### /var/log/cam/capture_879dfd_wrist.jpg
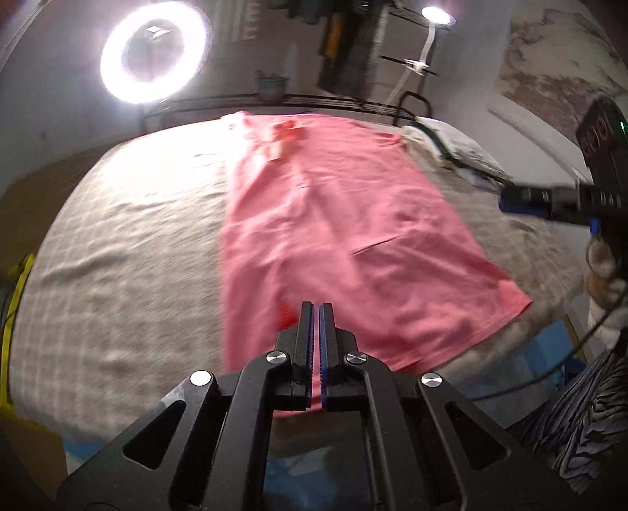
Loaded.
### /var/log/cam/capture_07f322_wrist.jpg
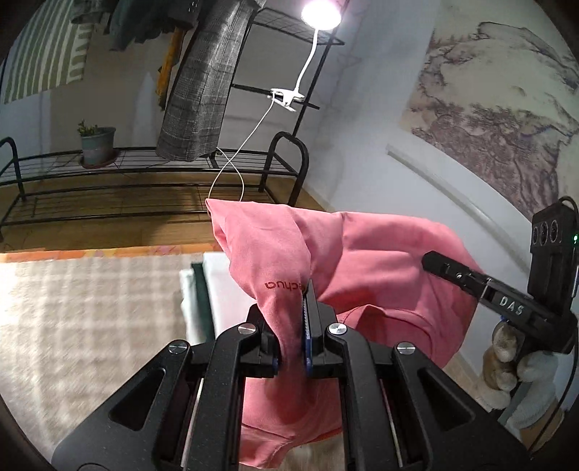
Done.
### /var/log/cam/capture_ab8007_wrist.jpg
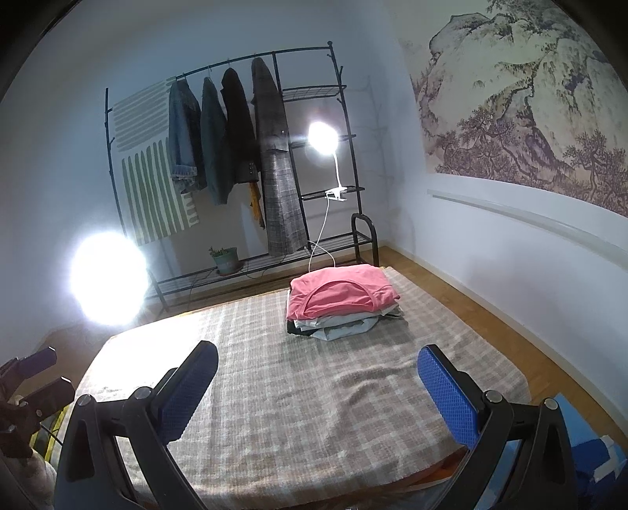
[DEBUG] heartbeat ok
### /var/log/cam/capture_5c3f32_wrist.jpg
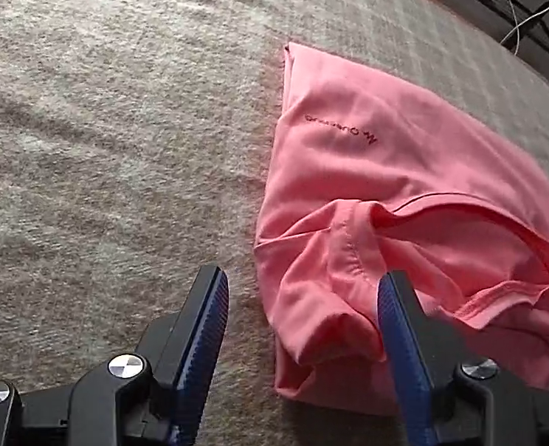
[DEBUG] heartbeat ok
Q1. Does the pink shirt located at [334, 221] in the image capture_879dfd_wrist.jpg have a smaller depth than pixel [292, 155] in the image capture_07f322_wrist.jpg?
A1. yes

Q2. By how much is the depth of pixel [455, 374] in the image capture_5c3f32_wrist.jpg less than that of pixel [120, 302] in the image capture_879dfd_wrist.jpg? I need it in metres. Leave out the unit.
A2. 0.091

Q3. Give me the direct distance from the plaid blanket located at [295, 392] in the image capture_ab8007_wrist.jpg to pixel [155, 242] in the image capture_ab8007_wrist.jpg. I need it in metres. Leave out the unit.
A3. 1.571

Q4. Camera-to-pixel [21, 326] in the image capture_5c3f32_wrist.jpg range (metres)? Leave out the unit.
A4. 0.138

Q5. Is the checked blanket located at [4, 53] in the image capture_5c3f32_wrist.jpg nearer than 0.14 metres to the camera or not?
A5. no

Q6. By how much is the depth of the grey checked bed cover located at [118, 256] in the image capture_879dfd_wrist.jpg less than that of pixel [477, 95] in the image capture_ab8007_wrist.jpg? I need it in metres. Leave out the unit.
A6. 0.390

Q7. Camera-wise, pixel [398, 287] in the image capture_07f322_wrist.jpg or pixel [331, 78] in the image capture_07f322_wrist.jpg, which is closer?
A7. pixel [398, 287] in the image capture_07f322_wrist.jpg

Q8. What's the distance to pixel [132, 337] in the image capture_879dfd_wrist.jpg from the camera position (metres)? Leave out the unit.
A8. 0.156

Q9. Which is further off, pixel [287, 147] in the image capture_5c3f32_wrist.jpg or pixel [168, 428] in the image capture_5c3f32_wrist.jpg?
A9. pixel [287, 147] in the image capture_5c3f32_wrist.jpg

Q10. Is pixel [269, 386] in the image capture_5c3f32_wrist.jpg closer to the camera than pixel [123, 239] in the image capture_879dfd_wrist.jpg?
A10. yes

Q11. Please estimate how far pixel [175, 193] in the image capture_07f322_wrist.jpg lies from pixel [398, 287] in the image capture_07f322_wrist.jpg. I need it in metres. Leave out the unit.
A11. 1.017

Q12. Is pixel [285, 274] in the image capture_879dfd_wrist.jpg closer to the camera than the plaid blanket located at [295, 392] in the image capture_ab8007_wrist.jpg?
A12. yes

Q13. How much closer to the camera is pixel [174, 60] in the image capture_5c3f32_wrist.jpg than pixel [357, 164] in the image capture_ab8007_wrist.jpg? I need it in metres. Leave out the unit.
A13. 1.328

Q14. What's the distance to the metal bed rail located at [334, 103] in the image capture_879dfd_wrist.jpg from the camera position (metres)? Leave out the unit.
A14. 1.100

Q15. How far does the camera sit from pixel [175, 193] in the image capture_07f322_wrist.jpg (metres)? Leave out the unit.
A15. 0.930

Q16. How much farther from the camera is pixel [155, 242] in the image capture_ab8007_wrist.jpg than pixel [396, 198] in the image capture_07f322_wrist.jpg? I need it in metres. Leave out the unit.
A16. 0.546

